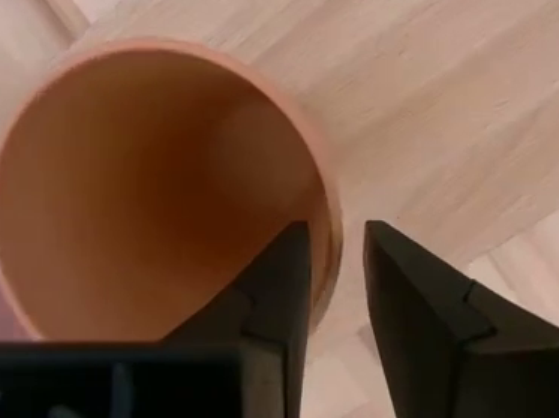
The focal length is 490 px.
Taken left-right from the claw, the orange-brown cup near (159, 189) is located 6 cm left.
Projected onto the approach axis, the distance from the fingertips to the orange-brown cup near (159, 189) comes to 6 cm.
